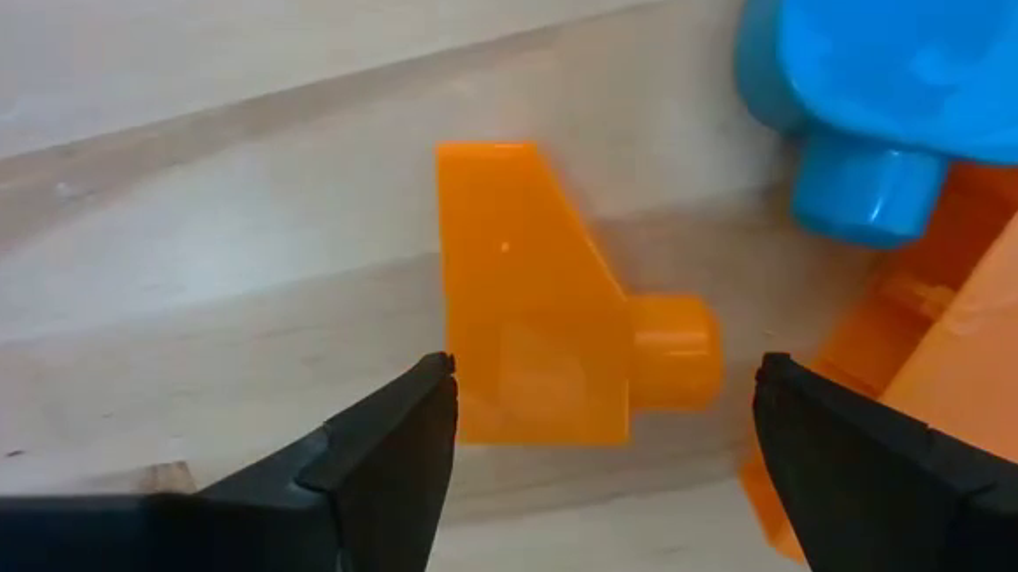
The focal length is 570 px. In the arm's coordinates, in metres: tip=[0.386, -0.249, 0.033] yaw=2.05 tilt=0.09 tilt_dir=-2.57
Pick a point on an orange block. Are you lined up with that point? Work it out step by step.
Orange block: pixel (536, 337)
Going straight down, the gripper lands at: (606, 366)
Error right in the picture ≈ -0.015 m
Error up in the picture ≈ 0.006 m
Picture right, in the arm's axes = (cos(yaw), sin(yaw)) = (cos(2.05), sin(2.05)) = (-0.461, 0.887)
Picture up, in the arm's axes = (-sin(yaw), cos(yaw)) = (-0.887, -0.461)
Move = error right × picture right + error up × picture up = -0.015 × (-0.461, 0.887) + 0.006 × (-0.887, -0.461) = (0.002, -0.016) m
New position = tip + move = (0.386, -0.249) + (0.002, -0.016) = (0.388, -0.265) m
Distance to move = √(0.002² + (-0.016)²) = 0.016 m
Lined up (within 0.02 m)? 0.016 < 0.02, so yes
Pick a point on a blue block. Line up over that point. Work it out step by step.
Blue block: pixel (918, 79)
Going straight down, the gripper lands at: (606, 366)
Error right in the picture ≈ 0.055 m
Error up in the picture ≈ 0.055 m
Picture right, in the arm's axes = (cos(yaw), sin(yaw)) = (cos(2.05), sin(2.05)) = (-0.461, 0.887)
Picture up, in the arm's axes = (-sin(yaw), cos(yaw)) = (-0.887, -0.461)
Move = error right × picture right + error up × picture up = 0.055 × (-0.461, 0.887) + 0.055 × (-0.887, -0.461) = (-0.074, 0.023) m
New position = tip + move = (0.386, -0.249) + (-0.074, 0.023) = (0.312, -0.226) m
Distance to move = √((-0.074)² + 0.023²) = 0.077 m
Lined up to begin with (within 0.02 m)? 0.077 ≥ 0.02, so no
